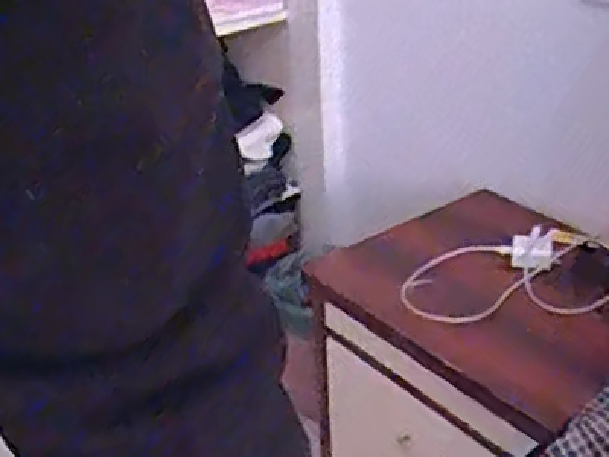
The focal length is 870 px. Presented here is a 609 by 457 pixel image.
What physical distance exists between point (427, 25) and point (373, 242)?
1.659ft

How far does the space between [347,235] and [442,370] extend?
76.6cm

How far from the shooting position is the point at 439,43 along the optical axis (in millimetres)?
1523

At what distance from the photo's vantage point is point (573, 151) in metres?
1.317

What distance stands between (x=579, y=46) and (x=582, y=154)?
16.9cm

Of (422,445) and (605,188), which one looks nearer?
(422,445)

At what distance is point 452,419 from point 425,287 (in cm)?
18.4

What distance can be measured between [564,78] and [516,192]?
202 mm

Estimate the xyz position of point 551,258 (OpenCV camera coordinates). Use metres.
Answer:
(0.331, 0.040, 1.162)

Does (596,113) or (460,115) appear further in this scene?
(460,115)

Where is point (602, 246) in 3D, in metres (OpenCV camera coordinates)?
(0.393, 0.023, 1.147)

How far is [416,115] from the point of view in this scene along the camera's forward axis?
5.256 ft

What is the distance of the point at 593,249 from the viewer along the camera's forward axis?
1.143 meters

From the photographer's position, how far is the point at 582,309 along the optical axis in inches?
42.00

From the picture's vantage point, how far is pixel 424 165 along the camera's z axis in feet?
5.228

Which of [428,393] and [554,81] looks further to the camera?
[554,81]

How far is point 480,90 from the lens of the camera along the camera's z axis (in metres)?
1.456

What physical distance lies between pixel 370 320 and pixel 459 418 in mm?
163

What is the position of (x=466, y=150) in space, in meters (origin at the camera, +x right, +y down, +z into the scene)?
(0.279, -0.135, 1.500)

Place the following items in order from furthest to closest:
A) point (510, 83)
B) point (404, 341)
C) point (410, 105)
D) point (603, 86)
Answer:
point (410, 105) > point (510, 83) > point (603, 86) > point (404, 341)

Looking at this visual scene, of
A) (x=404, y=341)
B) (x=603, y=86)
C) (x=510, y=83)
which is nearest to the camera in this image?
(x=404, y=341)

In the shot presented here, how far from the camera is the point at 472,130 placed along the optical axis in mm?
1485

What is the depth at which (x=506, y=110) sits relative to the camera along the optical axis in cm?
141.1
